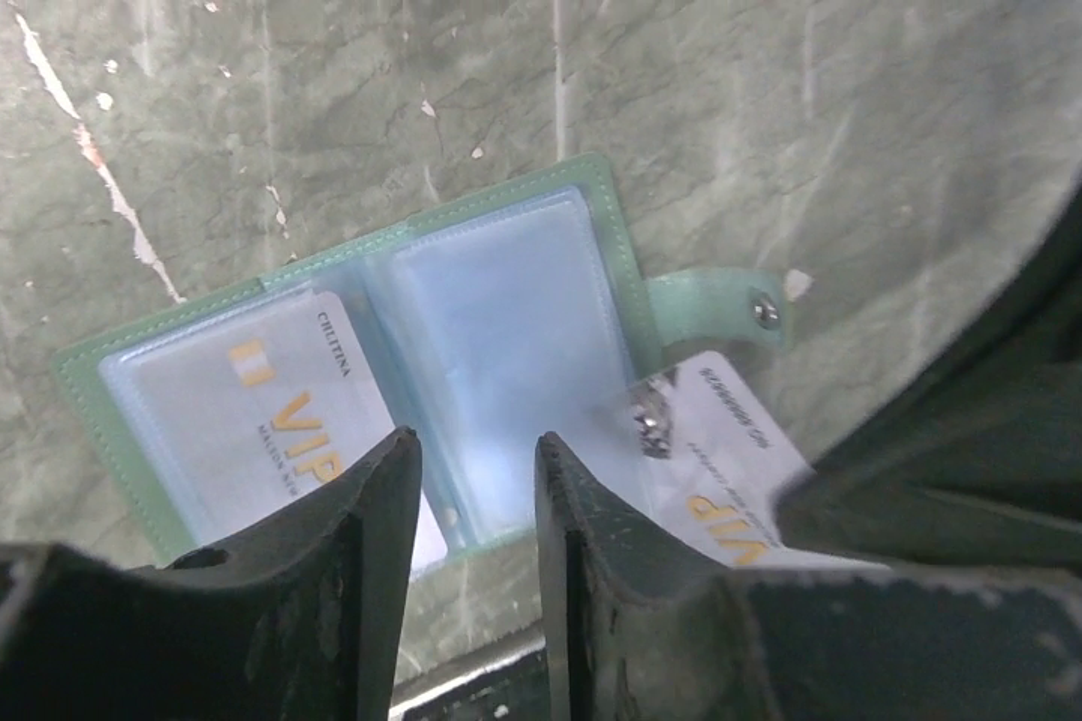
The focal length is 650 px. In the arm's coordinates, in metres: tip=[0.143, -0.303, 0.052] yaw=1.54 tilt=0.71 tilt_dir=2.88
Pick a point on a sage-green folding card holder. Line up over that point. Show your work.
Sage-green folding card holder: at (493, 307)
Spot straight below the gripper: (456, 399)
Offset right in the picture ≈ 0.010 m
Offset up in the picture ≈ 0.026 m
Picture right, in the arm's axes = (cos(yaw), sin(yaw)) = (cos(1.54), sin(1.54)) = (0.031, 1.000)
Picture up, in the arm's axes = (-sin(yaw), cos(yaw)) = (-1.000, 0.031)
Move = offset right · picture right + offset up · picture up = 0.010 · (0.031, 1.000) + 0.026 · (-1.000, 0.031) = (-0.026, 0.011) m
Goal = tip + move = (0.143, -0.303) + (-0.026, 0.011) = (0.117, -0.292) m
Length of the move = √((-0.026)² + 0.011²) = 0.028 m
Already lined up (within 0.02 m)? 0.028 ≥ 0.02, so no
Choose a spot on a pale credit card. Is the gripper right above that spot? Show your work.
Pale credit card: at (245, 394)
Spot straight below the gripper: (456, 399)
Offset right in the picture ≈ -0.056 m
Offset up in the picture ≈ 0.004 m
Picture right, in the arm's axes = (cos(yaw), sin(yaw)) = (cos(1.54), sin(1.54)) = (0.031, 1.000)
Picture up, in the arm's axes = (-sin(yaw), cos(yaw)) = (-1.000, 0.031)
Move = offset right · picture right + offset up · picture up = -0.056 · (0.031, 1.000) + 0.004 · (-1.000, 0.031) = (-0.006, -0.056) m
Goal = tip + move = (0.143, -0.303) + (-0.006, -0.056) = (0.137, -0.359) m
Length of the move = √((-0.006)² + (-0.056)²) = 0.056 m
Lined up (within 0.02 m)? 0.056 ≥ 0.02, so no
